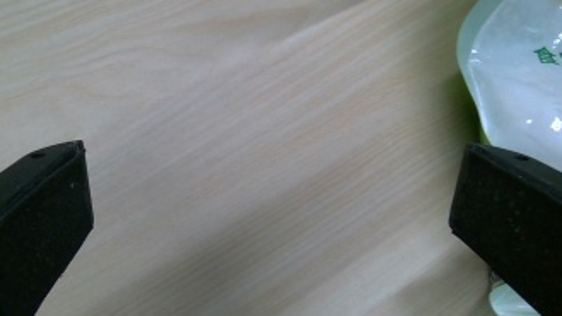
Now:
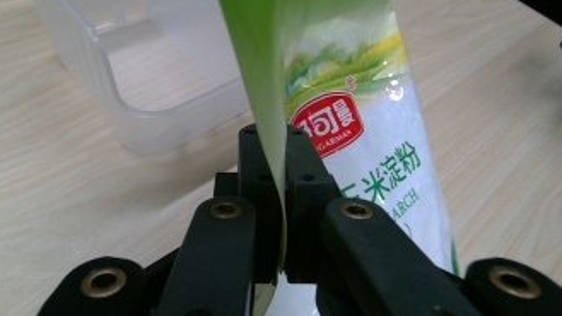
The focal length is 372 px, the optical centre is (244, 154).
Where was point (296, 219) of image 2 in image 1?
moved
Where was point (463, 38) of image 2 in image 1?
out of view
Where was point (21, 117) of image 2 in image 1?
out of view
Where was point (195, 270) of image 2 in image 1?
on the gripper
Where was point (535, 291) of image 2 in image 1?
on the gripper
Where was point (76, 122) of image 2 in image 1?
out of view
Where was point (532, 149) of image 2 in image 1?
out of view
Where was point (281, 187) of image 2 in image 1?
moved
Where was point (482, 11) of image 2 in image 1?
out of view
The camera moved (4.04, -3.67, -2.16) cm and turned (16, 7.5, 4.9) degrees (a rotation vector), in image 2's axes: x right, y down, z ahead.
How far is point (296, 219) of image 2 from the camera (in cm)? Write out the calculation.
Match in image 1: it moved, so can't triangulate
Depth by eye ~ 8.3 cm
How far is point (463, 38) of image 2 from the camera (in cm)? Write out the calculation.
Match in image 1: out of view, so can't triangulate
Depth by eye ~ 39.0 cm
